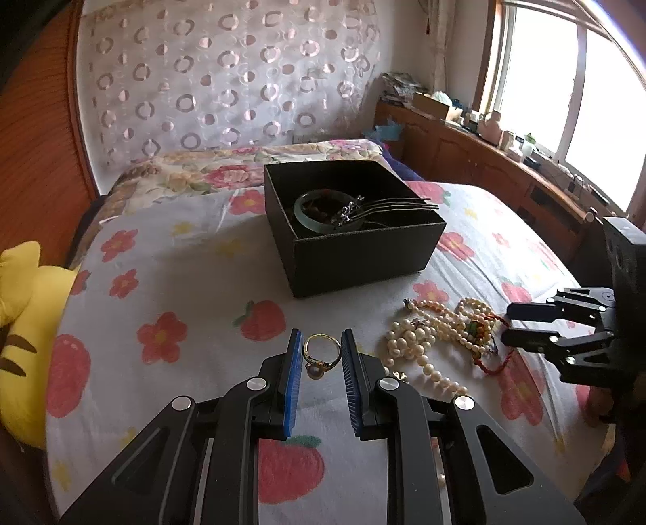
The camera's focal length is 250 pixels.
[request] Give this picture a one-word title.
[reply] Jewelry
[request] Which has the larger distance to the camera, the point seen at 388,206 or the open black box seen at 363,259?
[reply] The point seen at 388,206.
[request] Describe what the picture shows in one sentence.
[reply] A black gripper holds a ring above a cloth printed with flowers and strawberries, with a pearl-like beaded strand and an open black box nearby and a second gripper at the right.
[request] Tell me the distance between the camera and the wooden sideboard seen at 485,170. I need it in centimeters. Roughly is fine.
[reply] 114cm.
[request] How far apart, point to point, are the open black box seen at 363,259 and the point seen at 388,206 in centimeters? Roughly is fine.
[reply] 6cm.
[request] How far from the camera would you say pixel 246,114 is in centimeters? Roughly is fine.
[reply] 153cm.
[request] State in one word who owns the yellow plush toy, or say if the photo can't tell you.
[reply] Unknown
